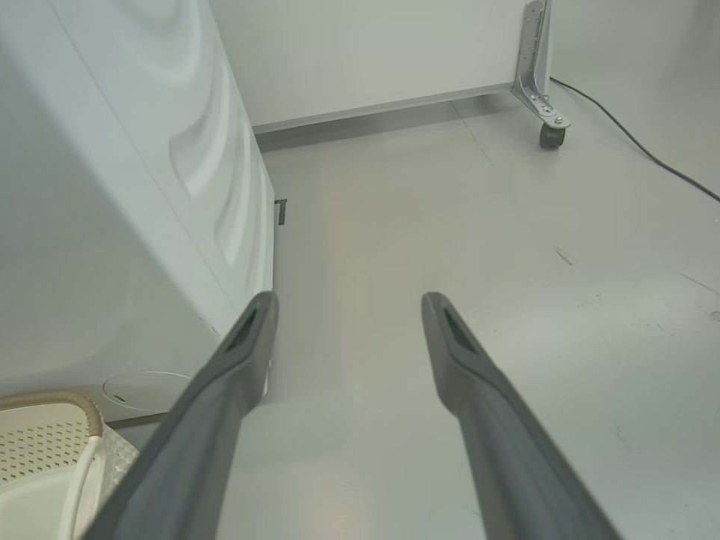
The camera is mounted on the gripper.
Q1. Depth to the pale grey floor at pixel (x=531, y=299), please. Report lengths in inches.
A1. ~19 inches

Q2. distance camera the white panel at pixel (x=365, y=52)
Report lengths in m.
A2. ~0.68 metres

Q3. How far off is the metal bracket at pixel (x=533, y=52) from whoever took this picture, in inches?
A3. ~28 inches

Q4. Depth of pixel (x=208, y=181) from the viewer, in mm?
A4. ~327 millimetres

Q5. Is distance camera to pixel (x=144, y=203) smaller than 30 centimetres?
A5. yes

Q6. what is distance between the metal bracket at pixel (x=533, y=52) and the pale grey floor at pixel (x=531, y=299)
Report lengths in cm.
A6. ~53 centimetres

